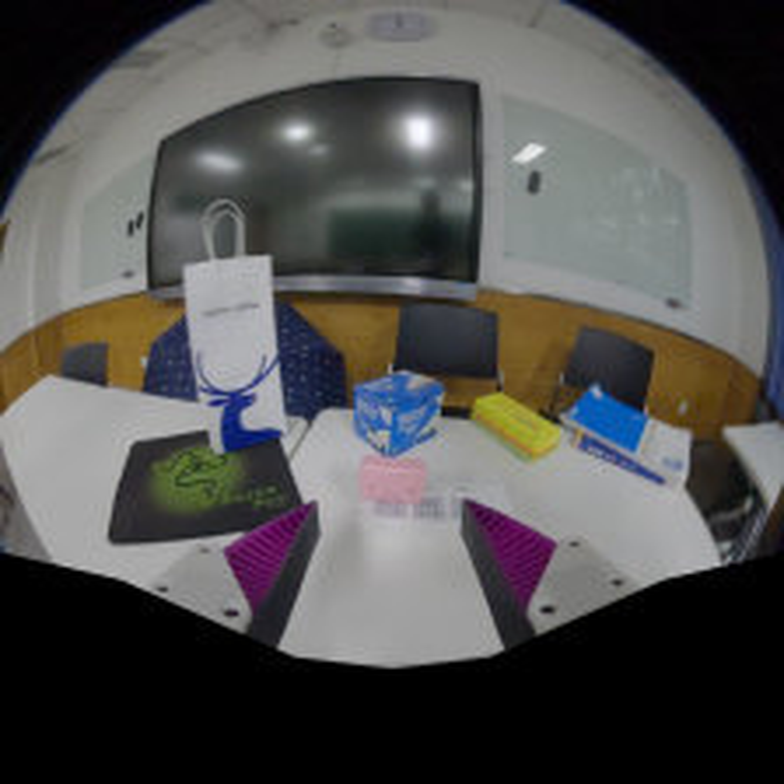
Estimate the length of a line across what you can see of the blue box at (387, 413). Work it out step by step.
True size ≈ 13.1 cm
Edges: (355, 413), (439, 413)
Size in the image = 439 − 355 = 84 px
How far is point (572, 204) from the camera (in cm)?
112.1
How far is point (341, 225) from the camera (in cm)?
119.6
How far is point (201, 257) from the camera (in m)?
1.273
